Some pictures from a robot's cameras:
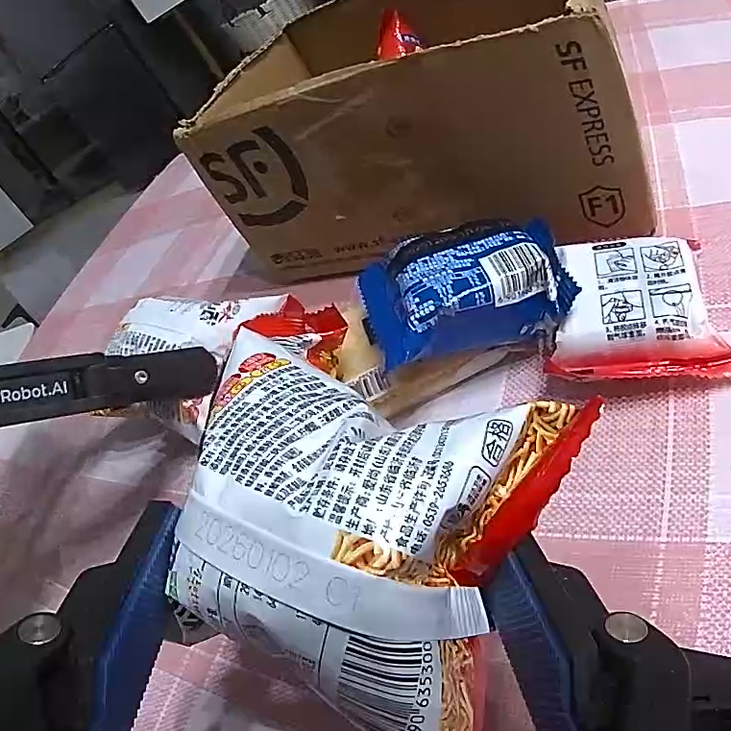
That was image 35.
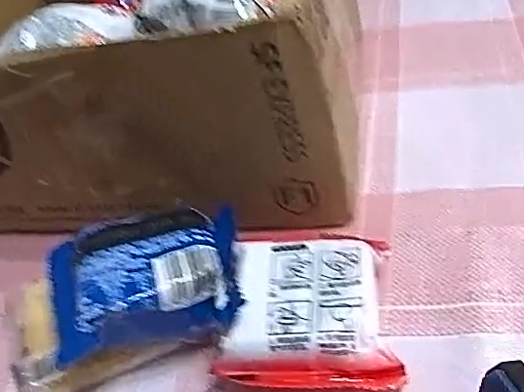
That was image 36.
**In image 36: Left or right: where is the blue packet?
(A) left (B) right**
(A) left

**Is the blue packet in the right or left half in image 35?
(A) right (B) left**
(A) right

